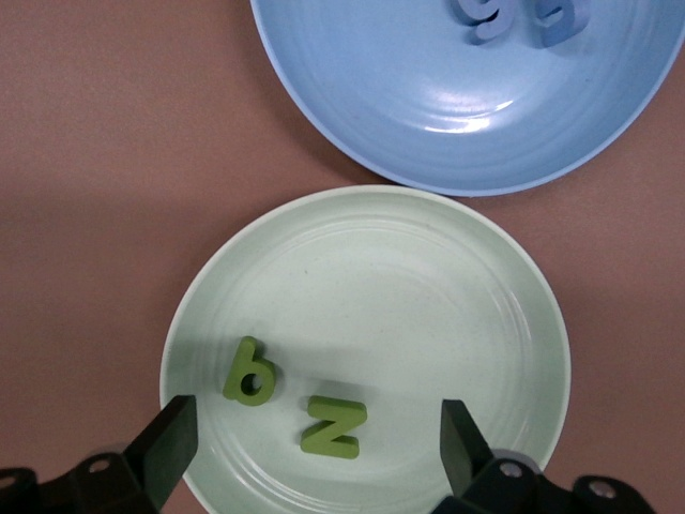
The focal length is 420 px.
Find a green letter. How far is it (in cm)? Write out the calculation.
Pixel: (324, 438)
Endpoints: (329, 455), (338, 400)
Apparent span = sqrt((338 - 329)^2 + (455 - 400)^2) = 56 px
Real span ≈ 3.0 cm
Distance from the camera = focal length * real span / apparent span = 420 * 3.0 / 56 = 22.5 cm
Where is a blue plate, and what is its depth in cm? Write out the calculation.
Pixel: (447, 115)
Endpoints: (292, 97), (651, 97)
Apparent span = 651 - 292 = 359 px
Real span ≈ 16.1 cm
Distance from the camera = focal length * real span / apparent span = 420 * 16.1 / 359 = 18.8 cm
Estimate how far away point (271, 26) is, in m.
0.174
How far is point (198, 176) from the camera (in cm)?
20.3
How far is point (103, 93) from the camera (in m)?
0.194
